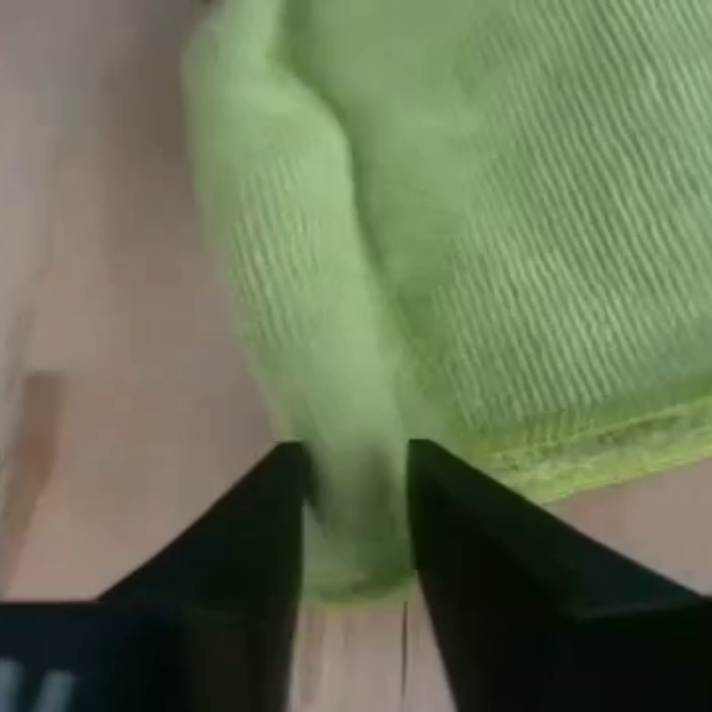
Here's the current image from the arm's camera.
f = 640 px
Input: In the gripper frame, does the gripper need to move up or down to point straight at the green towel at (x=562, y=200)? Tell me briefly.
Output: It's up.
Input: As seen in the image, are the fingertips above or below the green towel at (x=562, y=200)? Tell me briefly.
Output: In the image, the fingertips are below the green towel at (x=562, y=200).
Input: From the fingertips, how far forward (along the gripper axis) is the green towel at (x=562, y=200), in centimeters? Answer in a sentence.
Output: Moving straight along its axis, the tool tip reaches the level of the green towel at (x=562, y=200) after 3.4 cm.
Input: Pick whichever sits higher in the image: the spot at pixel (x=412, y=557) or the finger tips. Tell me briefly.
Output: In the image, the finger tips appear higher than the spot at pixel (x=412, y=557).
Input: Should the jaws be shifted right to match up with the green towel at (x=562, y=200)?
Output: Yes
